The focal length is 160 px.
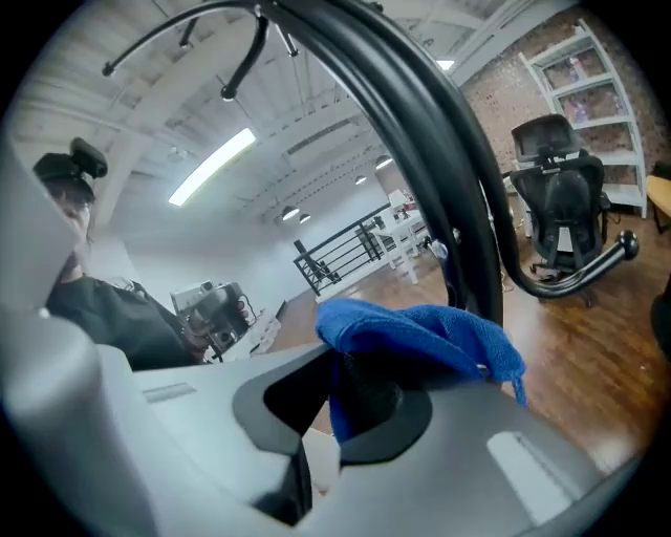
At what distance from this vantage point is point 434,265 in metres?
1.97

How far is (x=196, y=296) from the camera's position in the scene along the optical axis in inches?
9.44

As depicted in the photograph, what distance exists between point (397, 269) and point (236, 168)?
3.41 metres

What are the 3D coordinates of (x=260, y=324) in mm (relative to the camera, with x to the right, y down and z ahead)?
(-1463, 1096, 2672)

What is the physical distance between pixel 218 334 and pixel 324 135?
3432 millimetres

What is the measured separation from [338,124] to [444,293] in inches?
126.96

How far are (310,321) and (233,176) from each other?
10.197ft

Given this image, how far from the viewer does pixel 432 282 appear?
1708 millimetres

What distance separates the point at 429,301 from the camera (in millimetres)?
1496

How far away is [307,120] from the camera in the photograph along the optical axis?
2.07m

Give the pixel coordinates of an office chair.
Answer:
[566,205]

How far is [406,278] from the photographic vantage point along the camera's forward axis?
2.14m

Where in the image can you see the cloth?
[419,330]

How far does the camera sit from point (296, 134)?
215.9 cm

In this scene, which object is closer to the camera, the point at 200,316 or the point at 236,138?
the point at 200,316

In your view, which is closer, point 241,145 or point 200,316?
point 200,316

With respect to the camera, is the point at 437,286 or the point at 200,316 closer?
the point at 200,316

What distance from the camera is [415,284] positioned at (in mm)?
1882

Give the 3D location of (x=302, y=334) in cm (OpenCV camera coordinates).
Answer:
(-58.8, 109.9, 239.5)

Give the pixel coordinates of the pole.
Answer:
(461, 242)
